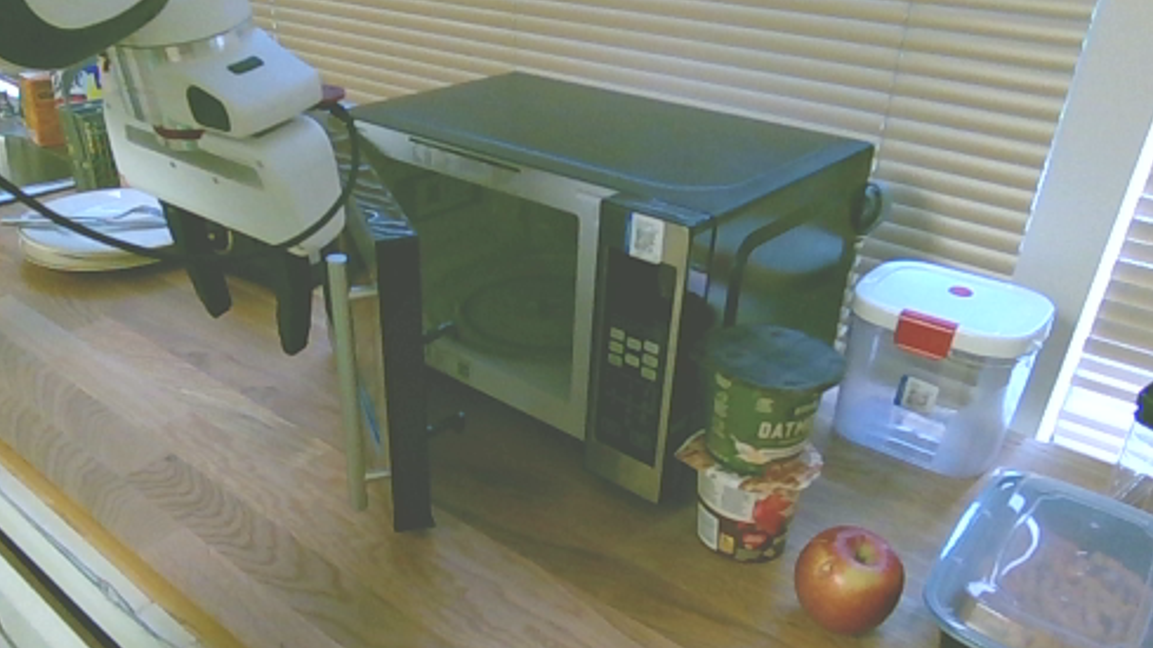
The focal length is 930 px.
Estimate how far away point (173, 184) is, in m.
0.618
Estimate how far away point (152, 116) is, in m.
0.545
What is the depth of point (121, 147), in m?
0.637
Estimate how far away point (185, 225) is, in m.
0.652
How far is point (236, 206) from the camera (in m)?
0.582
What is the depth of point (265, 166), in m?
0.529
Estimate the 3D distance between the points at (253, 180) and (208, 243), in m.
0.127
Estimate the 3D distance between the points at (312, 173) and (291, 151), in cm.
1.8
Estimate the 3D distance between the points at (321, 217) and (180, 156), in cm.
11.6
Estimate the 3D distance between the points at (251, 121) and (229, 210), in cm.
9.3
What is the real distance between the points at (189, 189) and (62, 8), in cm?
17.7
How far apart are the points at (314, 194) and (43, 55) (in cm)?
15.7
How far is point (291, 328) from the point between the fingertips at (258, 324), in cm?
5.6
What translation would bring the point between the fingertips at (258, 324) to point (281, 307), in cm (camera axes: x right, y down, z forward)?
3.0, -0.7, -5.5
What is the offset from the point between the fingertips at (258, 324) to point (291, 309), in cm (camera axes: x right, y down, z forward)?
3.6, -0.6, -5.4
